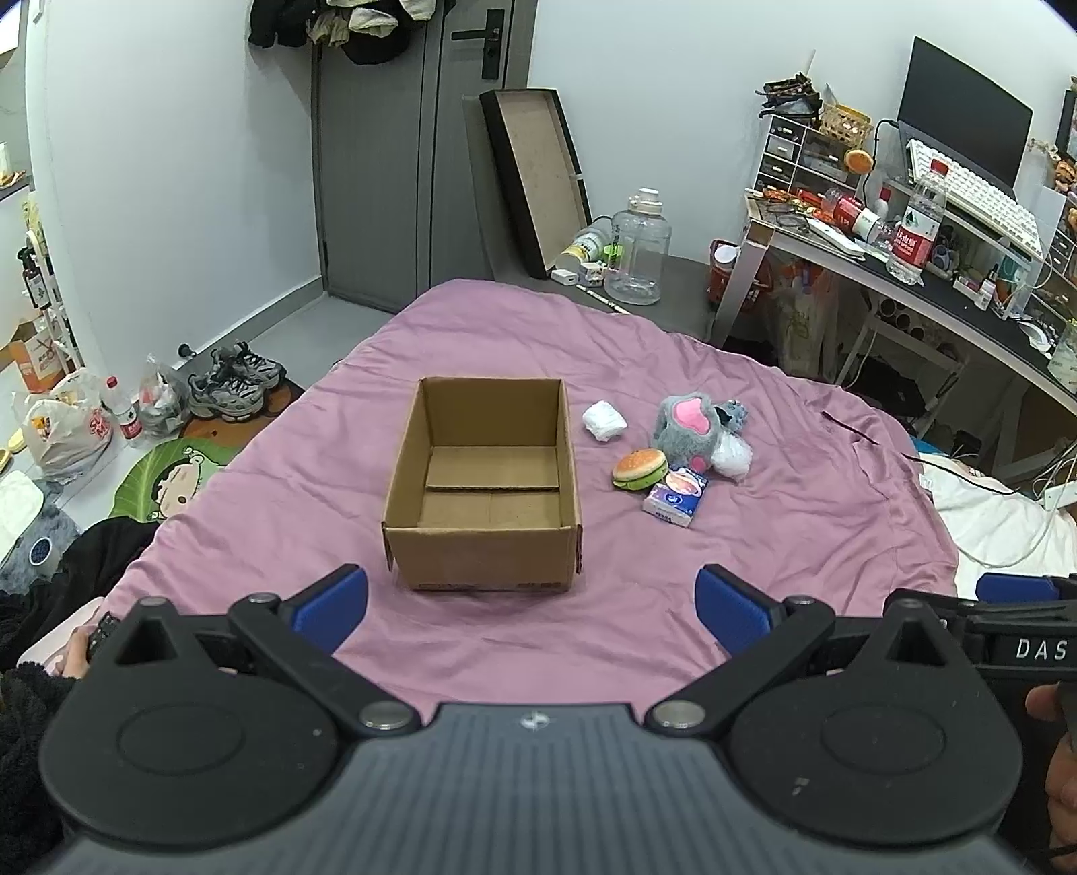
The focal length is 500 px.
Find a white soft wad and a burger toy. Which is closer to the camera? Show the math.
White soft wad: at (604, 421), depth: about 58.4 cm
Burger toy: at (640, 468), depth: about 51.2 cm
Comparison: 51.2 < 58.4
Answer: burger toy
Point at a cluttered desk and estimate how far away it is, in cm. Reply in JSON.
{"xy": [943, 270], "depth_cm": 75.2}
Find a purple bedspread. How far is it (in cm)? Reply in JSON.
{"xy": [775, 559], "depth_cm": 47.5}
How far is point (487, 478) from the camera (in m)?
0.531
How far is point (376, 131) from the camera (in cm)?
127.2
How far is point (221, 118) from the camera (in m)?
0.991
